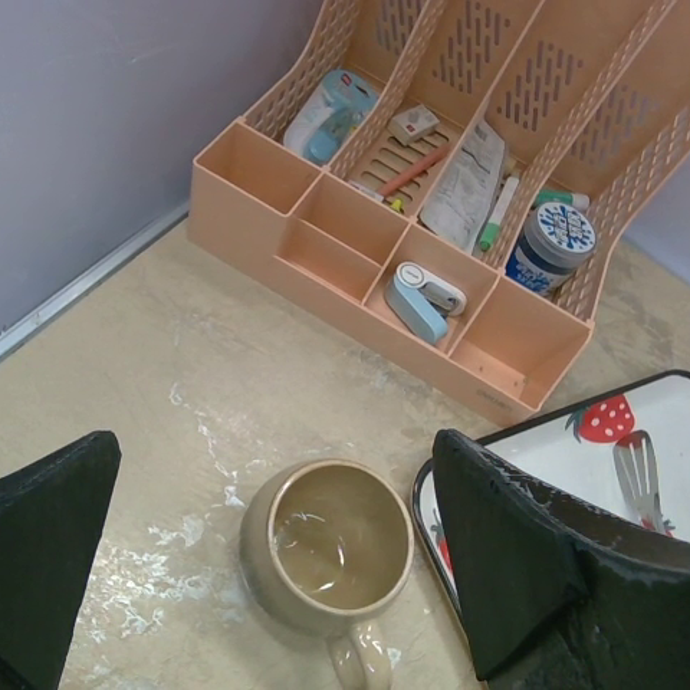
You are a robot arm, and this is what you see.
left or right for the tan mug
Right
Along the approach vector, what's the offset from the TCP to the tan mug in cm? Round it. Spell it out.
Eight centimetres
